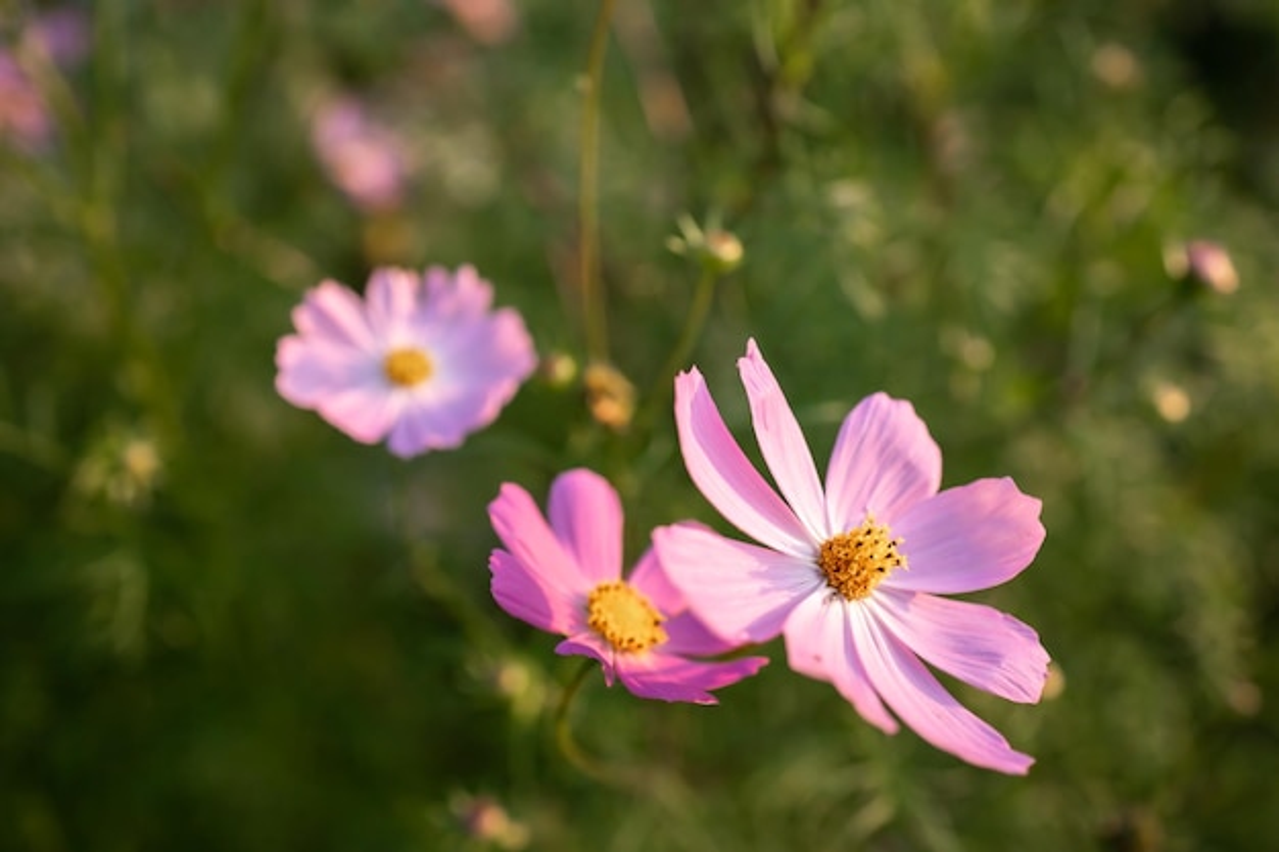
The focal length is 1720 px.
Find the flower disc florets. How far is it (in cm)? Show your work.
Location: (859, 560)
Edges: (826, 579), (899, 540)
Apparent size = √((899 − 826)² + (579 − 540)²) = 83 px
Physical size ≈ 1.4 cm
Distance from the camera = focal length × physical size / apparent size = 1720 × 1.4 / 83 = 29.0 cm
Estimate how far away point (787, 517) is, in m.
0.289
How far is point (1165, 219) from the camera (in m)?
0.426
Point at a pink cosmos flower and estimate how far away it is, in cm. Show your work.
Location: (859, 562)
Edges: (679, 411), (1030, 701)
Apparent size = √((1030 − 679)² + (701 − 411)²) = 455 px
Physical size ≈ 7.5 cm
Distance from the camera = focal length × physical size / apparent size = 1720 × 7.5 / 455 = 28.4 cm
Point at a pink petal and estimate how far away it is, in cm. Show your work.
Location: (783, 444)
Edges: (746, 344), (822, 540)
Apparent size = √((822 − 746)² + (540 − 344)²) = 210 px
Physical size ≈ 3.5 cm
Distance from the camera = focal length × physical size / apparent size = 1720 × 3.5 / 210 = 28.7 cm
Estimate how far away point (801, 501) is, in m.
0.291
